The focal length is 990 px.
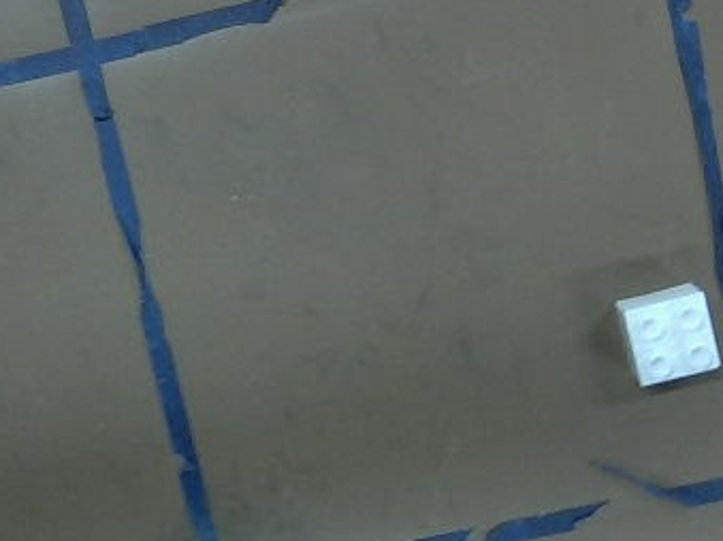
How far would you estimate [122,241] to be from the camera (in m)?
0.391

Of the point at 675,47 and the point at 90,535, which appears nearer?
the point at 675,47

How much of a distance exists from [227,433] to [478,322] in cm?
11.0

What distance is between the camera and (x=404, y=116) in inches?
15.04

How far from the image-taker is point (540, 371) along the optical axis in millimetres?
392

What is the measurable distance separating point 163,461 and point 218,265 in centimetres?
8.3

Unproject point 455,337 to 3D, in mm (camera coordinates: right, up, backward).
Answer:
(37, -26, -391)

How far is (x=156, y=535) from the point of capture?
1.327ft

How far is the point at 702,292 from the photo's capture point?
1.270 feet

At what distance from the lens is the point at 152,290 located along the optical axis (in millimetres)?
393

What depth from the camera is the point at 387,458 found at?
0.398 meters

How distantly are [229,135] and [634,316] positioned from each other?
0.567ft

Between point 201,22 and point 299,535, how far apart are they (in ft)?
0.680

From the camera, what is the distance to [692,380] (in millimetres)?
394

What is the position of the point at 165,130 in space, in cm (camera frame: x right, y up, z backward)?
(-7.7, 5.5, -38.5)

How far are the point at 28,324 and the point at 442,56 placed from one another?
195mm

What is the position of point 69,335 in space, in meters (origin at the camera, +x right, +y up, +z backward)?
(-0.116, -0.026, -0.396)

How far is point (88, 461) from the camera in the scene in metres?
0.402

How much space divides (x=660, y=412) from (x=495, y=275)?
0.277 feet
